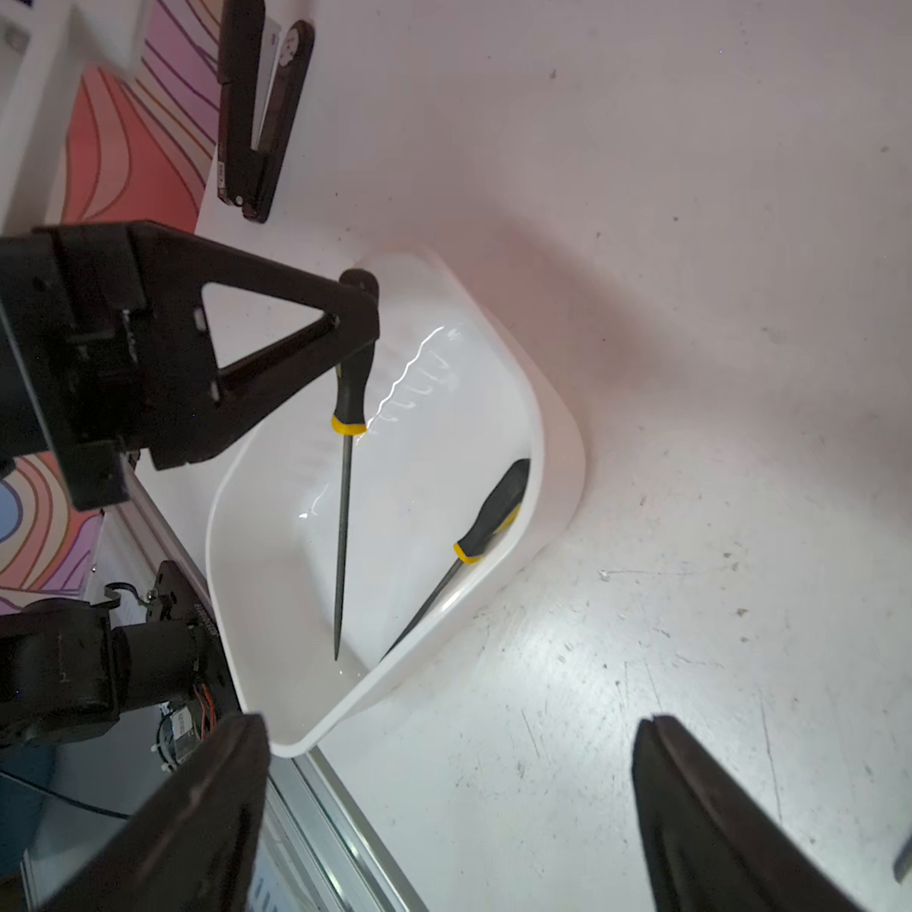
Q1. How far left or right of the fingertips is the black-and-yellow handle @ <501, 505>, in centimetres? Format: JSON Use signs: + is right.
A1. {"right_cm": 2}

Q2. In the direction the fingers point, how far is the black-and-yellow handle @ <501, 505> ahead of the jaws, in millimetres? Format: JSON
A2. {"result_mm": 155}

